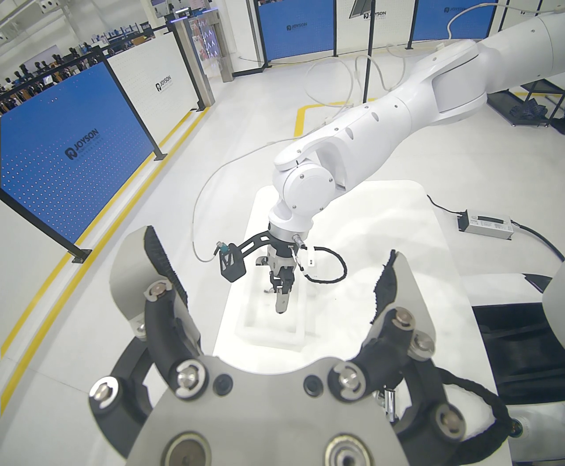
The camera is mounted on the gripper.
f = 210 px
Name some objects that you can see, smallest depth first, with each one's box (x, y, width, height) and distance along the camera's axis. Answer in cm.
silver power adapter: [458, 209, 56, 30], 121.5 cm
blue partition panel: [0, 64, 153, 178], 160.0 cm
white partition panel: [108, 33, 90, 110], 247.0 cm
white partition panel: [337, 0, 78, 54], 350.1 cm
white partition panel: [215, 0, 49, 72], 361.1 cm
blue partition panel: [259, 0, 75, 60], 389.2 cm

